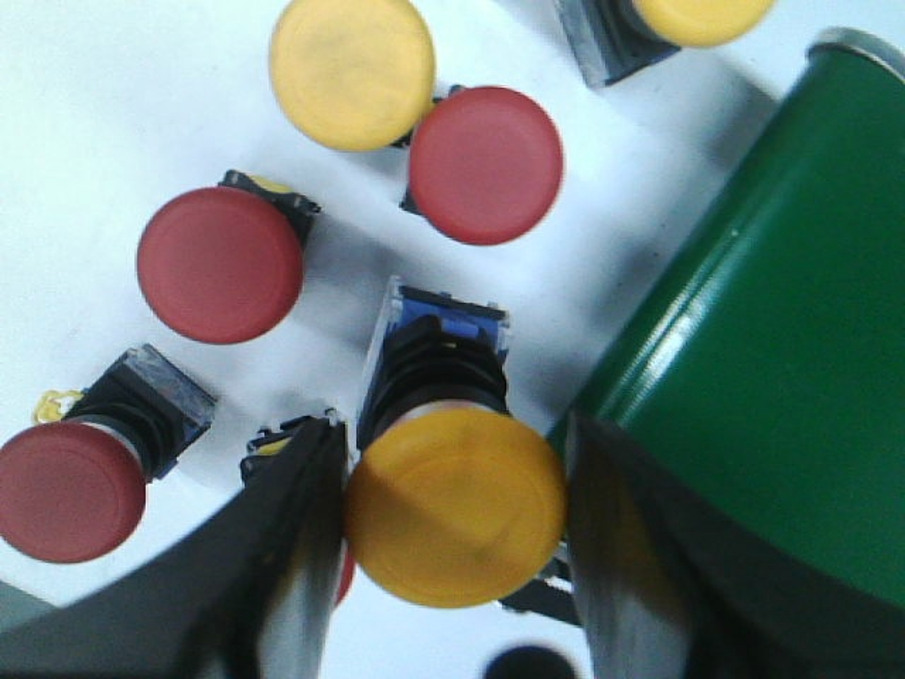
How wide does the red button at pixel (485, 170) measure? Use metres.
0.037m wide.
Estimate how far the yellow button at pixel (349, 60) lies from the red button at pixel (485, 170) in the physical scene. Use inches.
Just about 1.6in.
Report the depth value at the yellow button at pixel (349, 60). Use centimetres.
15.9cm or so.
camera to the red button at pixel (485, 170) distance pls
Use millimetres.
About 167mm.
